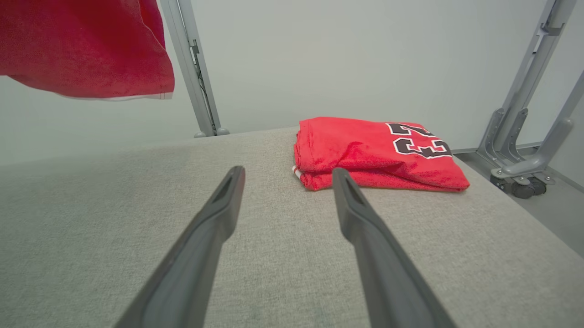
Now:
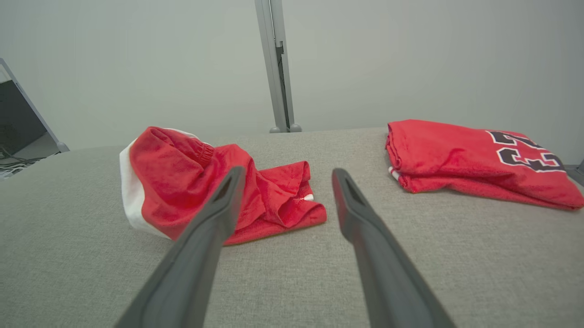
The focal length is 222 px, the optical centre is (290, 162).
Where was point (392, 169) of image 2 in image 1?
[295, 168]
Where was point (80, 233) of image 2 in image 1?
out of view
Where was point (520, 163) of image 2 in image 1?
[413, 151]
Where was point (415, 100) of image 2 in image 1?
[337, 99]
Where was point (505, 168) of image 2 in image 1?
[399, 158]
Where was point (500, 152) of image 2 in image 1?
[396, 142]
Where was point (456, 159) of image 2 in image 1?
[353, 153]
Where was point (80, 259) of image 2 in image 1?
out of view
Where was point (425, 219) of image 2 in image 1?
[323, 217]
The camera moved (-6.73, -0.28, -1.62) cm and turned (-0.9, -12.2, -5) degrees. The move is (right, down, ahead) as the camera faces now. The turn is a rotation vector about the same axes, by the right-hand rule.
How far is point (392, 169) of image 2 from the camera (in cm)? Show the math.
Same point in image 1: (295, 168)
Lens distortion: small
Corrected for the turn = (295, 168) rotated by (0.9, 12.2, 5) degrees = (343, 167)
Shift in x = 343 - 392 = -49 px
Pixels from centre = 343 - 290 = 53 px
Depth = (focal length · move right - pixels from centre · move ahead) / shift = (222 · (-6.73) - 53 · (-1.62)) / (-49) = (-1494.06 - (-85.86)) / (-49) = -1408.2 / (-49) = 28.7 cm
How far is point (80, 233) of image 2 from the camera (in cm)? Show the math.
Same point in image 1: out of view, so can't triangulate
Depth by eye ≈ 26.9 cm
